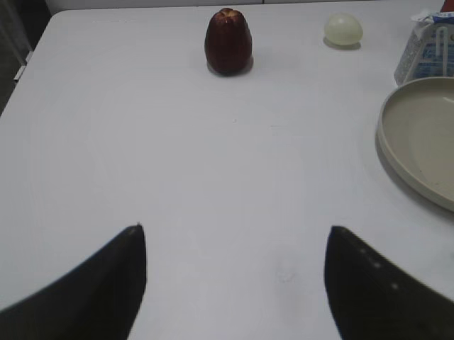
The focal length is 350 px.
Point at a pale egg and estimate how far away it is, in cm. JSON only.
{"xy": [344, 30], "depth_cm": 53.7}
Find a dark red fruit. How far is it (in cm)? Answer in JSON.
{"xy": [229, 42], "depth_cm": 47.9}
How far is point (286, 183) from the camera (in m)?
0.389
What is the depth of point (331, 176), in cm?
39.5
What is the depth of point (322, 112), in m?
0.464
